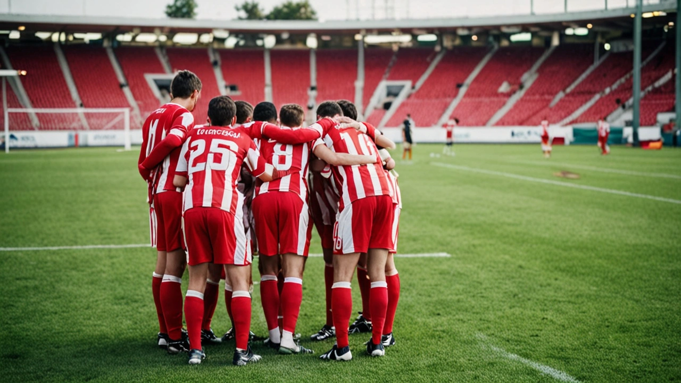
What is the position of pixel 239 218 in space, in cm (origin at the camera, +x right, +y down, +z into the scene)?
(-77, 21, 450)

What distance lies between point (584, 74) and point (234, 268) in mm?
48525

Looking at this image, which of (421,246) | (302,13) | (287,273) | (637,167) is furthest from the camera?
(302,13)

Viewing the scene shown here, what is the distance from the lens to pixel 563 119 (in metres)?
43.6

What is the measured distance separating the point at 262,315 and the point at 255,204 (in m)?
1.67

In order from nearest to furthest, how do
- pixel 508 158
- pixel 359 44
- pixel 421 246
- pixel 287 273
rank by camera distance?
pixel 287 273 < pixel 421 246 < pixel 508 158 < pixel 359 44

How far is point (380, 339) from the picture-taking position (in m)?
4.62

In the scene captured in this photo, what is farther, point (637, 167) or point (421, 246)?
point (637, 167)

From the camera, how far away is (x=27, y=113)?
3884 cm

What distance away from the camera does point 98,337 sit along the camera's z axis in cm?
512

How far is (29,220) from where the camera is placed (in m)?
11.3

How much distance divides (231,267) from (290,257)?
47cm

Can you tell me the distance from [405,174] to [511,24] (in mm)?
31352

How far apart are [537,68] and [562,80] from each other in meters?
2.59

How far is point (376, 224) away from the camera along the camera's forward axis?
4711 mm

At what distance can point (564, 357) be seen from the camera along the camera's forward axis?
4.56 meters

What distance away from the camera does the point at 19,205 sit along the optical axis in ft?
43.7

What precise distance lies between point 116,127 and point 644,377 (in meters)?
41.5

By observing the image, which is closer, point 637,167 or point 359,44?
point 637,167

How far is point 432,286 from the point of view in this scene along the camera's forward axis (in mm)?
6801

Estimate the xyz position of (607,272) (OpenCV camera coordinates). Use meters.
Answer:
(3.27, 0.99, 7.27)

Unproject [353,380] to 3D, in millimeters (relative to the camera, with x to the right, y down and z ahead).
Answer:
(90, 1301, 4074)
